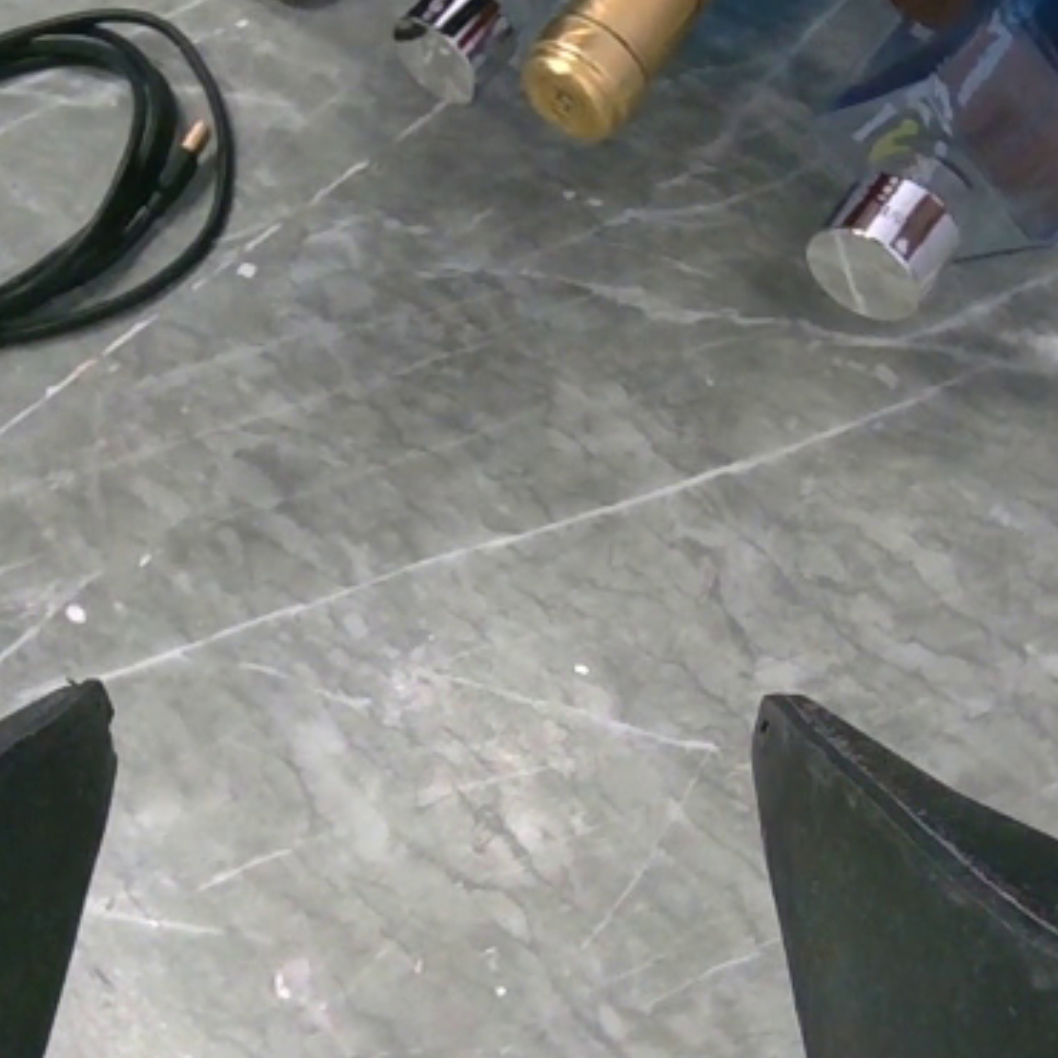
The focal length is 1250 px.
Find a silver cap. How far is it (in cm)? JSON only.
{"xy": [885, 244], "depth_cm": 31.6}
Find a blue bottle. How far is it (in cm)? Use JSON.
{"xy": [993, 112], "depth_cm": 31.5}
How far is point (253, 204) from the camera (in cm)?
47.5
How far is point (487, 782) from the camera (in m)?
0.369
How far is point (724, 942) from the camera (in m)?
0.338
